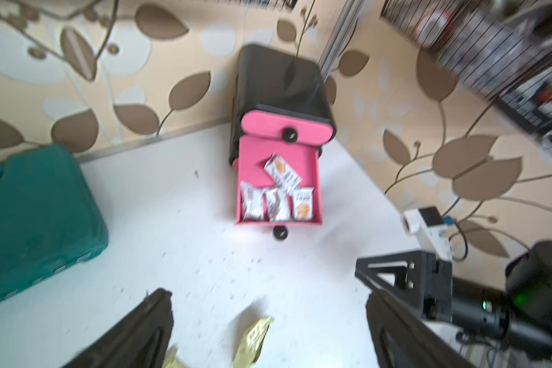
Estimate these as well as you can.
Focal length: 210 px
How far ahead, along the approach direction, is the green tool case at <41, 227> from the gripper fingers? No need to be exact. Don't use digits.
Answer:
Six inches.
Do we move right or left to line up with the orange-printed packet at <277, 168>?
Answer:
Right.
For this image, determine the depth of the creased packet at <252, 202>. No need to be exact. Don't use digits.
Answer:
Fifteen inches.
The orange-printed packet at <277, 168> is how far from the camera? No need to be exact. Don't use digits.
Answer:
Seventeen inches.
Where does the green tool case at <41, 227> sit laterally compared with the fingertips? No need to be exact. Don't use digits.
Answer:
Twelve inches to the left.
